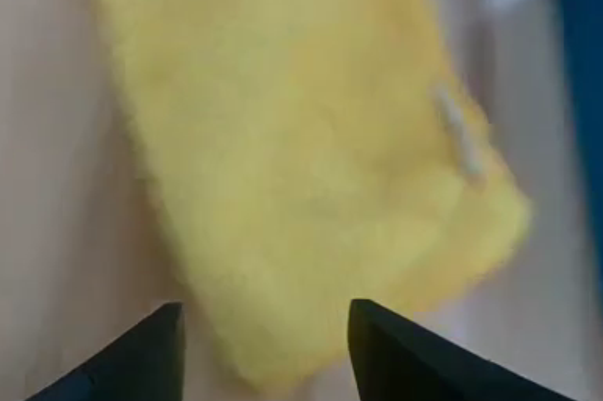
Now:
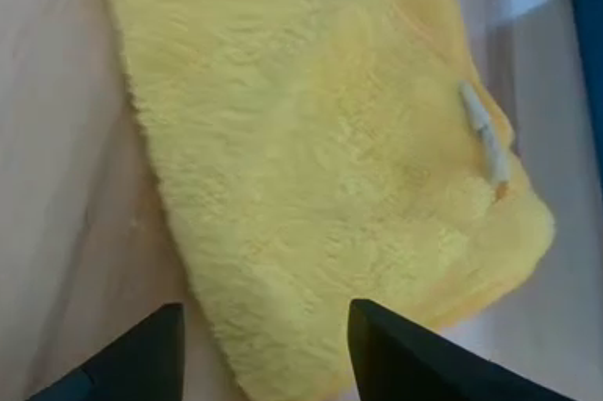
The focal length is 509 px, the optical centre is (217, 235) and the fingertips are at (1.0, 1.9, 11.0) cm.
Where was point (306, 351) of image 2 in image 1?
[290, 331]
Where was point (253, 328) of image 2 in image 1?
[240, 312]
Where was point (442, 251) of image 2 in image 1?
[415, 238]
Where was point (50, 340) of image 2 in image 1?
[61, 320]
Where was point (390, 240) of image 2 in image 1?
[366, 230]
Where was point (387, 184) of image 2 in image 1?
[362, 179]
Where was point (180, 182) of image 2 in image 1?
[170, 184]
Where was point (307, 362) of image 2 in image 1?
[292, 341]
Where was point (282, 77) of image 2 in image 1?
[261, 85]
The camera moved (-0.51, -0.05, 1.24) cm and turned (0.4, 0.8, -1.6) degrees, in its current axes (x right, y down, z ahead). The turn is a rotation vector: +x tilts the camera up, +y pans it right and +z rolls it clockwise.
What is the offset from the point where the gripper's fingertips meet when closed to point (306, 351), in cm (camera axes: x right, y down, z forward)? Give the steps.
Match in image 1: (290, 331)
Lens distortion: small
Corrected for the turn = (290, 331) rotated by (-0.4, -0.8, 1.6) degrees = (280, 336)
Shift in x = 280 - 306 = -26 px
Pixels from centre = 280 - 217 = 63 px
Depth = (focal length * move right - pixels from centre * move ahead) / shift = (509 * (-0.51) - 63 * 1.24) / (-26) = (-259.59 - 78.12) / (-26) = -337.71 / (-26) = 13.0 cm
Right of the camera = (x - centre x) * depth / focal length = (306 - 217) * 13.0 / 509 = 2.3 cm
Down from the camera = (y - centre y) * depth / focal length = (351 - 235) * 13.0 / 509 = 3.0 cm
From the fingertips = (right, down, depth) - fingertips = (2.3, 3.0, 13.0) - (1.0, 1.9, 11.0) = (1.3, 1.1, 2.0) cm
Between the fingers? no
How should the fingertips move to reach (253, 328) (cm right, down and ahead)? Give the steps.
Match in image 1: (240, 312)
Lens distortion: small
Corrected for the turn = (240, 312) rotated by (-0.4, -0.8, 1.6) degrees = (231, 316)
Shift in x = 231 - 253 = -22 px
Pixels from centre = 231 - 217 = 14 px
Depth = (focal length * move right - pixels from centre * move ahead) / shift = (509 * (-0.51) - 14 * 1.24) / (-22) = (-259.59 - 17.36) / (-22) = -276.95 / (-22) = 12.6 cm
Right of the camera = (x - centre x) * depth / focal length = (253 - 217) * 12.6 / 509 = 0.9 cm
Down from the camera = (y - centre y) * depth / focal length = (328 - 235) * 12.6 / 509 = 2.3 cm
From the fingertips = (right, down, depth) - fingertips = (0.9, 2.3, 12.6) - (1.0, 1.9, 11.0) = (-0.1, 0.4, 1.6) cm
Between the fingers? maybe
